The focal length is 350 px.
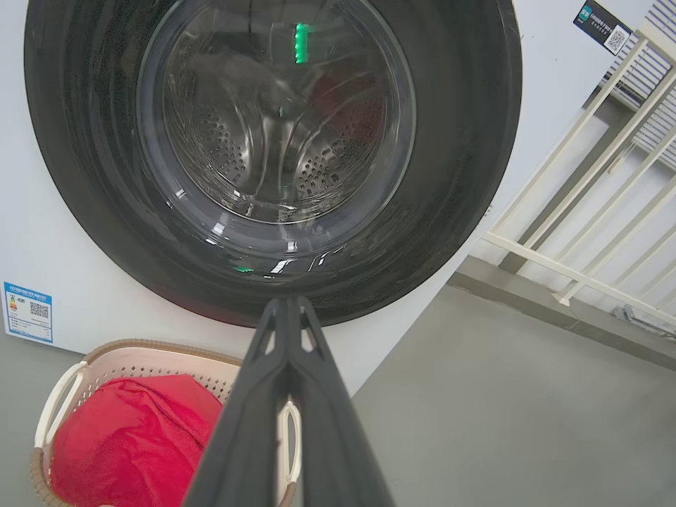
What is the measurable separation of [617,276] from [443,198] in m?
1.586

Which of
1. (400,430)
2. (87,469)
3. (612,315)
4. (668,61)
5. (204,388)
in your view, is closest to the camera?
(87,469)

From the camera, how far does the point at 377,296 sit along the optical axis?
43.4 cm

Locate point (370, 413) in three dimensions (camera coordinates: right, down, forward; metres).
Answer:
(0.065, 0.326, 0.709)

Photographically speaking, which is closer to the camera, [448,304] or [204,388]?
[204,388]

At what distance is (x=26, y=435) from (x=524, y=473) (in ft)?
3.051

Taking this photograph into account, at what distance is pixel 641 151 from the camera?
1.279 meters

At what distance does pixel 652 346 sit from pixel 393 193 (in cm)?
190.0

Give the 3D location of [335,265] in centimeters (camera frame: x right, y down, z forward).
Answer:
(-0.3, 1.5, 42.3)

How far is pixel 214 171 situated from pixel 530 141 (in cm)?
36.5

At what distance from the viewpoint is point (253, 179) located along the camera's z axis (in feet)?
1.366

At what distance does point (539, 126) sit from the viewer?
1.279 ft

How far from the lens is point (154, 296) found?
0.445 meters

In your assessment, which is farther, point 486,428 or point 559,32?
point 486,428

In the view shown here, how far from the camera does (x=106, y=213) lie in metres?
0.342

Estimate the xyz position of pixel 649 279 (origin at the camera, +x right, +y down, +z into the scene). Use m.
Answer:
(1.316, 0.111, 1.541)

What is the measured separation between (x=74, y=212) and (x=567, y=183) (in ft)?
5.196

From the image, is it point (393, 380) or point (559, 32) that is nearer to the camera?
point (559, 32)

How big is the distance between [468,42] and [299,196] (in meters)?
0.236

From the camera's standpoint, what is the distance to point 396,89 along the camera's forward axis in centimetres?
34.3

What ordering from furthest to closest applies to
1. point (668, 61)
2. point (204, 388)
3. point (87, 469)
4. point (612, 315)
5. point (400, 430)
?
point (612, 315) > point (668, 61) > point (400, 430) > point (204, 388) > point (87, 469)

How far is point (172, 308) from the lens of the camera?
0.459 m

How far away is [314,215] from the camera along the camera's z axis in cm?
43.9
